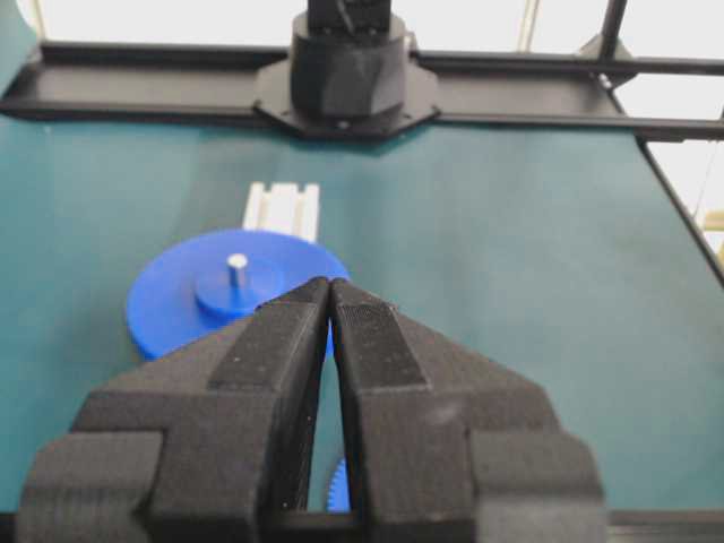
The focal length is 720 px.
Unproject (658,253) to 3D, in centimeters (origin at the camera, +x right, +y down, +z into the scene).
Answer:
(27.7, -1.2, 64.2)

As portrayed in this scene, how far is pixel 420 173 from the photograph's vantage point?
0.771m

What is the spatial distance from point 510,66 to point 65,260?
658 millimetres

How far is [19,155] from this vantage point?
80.1 centimetres

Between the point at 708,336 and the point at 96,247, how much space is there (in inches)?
20.05

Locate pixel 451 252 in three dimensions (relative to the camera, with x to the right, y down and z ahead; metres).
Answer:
(0.091, -0.013, 0.636)

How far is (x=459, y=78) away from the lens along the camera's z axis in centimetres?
97.9

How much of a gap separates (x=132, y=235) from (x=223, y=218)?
0.083 m

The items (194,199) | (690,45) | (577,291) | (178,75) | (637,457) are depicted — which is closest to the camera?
(637,457)

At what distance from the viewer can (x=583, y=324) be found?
55.3cm

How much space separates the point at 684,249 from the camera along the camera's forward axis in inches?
25.60

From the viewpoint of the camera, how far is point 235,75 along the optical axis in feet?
3.054

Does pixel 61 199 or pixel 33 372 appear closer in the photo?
pixel 33 372

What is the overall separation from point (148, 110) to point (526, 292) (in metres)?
0.490

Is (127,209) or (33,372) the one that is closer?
(33,372)

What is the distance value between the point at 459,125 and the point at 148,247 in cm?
41.8

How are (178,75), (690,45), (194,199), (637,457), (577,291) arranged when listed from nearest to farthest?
1. (637,457)
2. (577,291)
3. (194,199)
4. (178,75)
5. (690,45)

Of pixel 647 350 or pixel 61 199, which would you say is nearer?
pixel 647 350

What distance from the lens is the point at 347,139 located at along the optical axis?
803 mm

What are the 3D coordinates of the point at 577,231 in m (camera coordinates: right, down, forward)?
(0.214, -0.033, 0.673)

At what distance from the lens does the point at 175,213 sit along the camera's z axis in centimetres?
69.0

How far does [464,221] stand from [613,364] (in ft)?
0.726

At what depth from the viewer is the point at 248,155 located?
80.4cm
